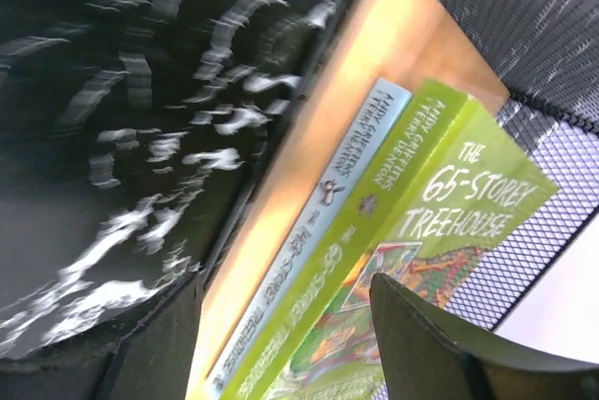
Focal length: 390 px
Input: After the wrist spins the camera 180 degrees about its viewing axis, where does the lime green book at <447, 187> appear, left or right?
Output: Left
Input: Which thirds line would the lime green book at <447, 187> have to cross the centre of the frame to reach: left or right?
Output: Left
